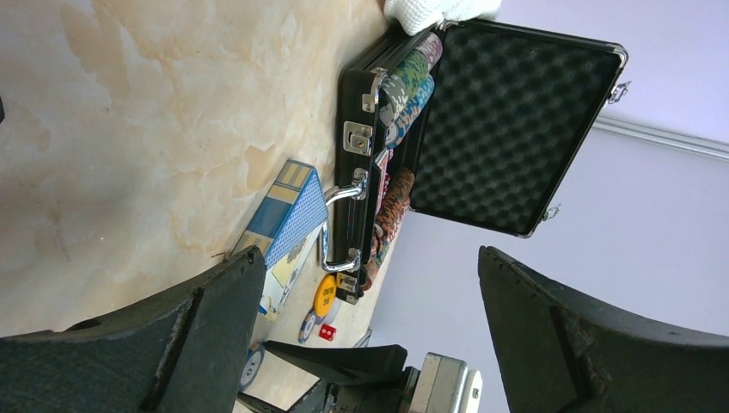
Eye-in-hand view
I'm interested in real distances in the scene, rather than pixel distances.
**I want to know how far the point at x=328, y=285 is from the point at x=703, y=96.**
roughly 90.3 centimeters

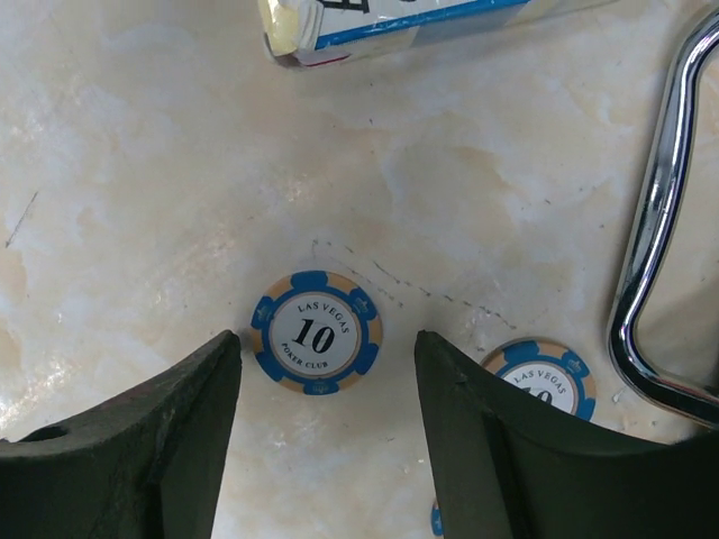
**I want to know how far the point at x=293, y=447 is from the point at x=240, y=134.**
roughly 10.1 centimeters

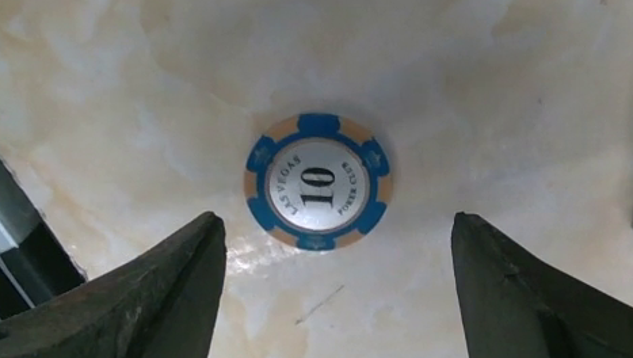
**I want to know how far the point at x=525, y=254 is from the point at x=191, y=330.**
roughly 6.7 centimeters

